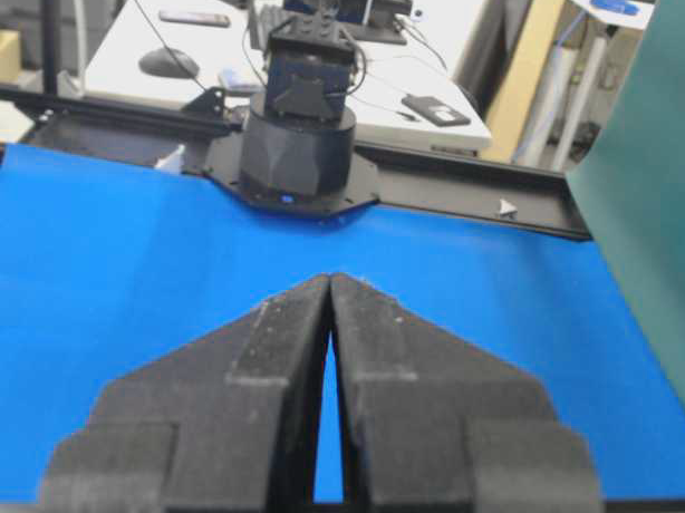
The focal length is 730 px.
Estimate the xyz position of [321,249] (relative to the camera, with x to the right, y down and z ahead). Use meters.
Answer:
(-0.021, -0.007, 0.731)

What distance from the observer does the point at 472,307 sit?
0.69 m

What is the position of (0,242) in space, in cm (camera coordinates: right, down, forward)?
(-30.2, -1.2, 63.8)

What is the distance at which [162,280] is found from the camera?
63.3cm

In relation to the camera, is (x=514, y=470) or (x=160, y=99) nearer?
(x=514, y=470)

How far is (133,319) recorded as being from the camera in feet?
1.90

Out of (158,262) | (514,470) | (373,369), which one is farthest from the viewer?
(158,262)

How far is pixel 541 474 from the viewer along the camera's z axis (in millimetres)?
78

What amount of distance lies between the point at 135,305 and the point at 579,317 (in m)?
0.42

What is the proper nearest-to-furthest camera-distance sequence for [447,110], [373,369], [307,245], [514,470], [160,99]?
[514,470] < [373,369] < [307,245] < [160,99] < [447,110]

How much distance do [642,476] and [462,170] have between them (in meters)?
0.51

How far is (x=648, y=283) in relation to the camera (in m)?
0.70

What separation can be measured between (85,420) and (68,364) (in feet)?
0.20

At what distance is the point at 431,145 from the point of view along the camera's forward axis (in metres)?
1.13

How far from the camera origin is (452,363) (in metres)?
0.10

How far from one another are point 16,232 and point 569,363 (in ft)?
1.68

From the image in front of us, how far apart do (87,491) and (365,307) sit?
0.201ft

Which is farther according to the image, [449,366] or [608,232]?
[608,232]

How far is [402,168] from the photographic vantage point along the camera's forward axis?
954 millimetres

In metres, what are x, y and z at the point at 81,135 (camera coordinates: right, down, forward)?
(-0.312, -0.145, 0.866)

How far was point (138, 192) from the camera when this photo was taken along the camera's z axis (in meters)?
0.76

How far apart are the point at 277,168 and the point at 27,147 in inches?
11.18

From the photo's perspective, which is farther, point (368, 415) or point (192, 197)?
point (192, 197)
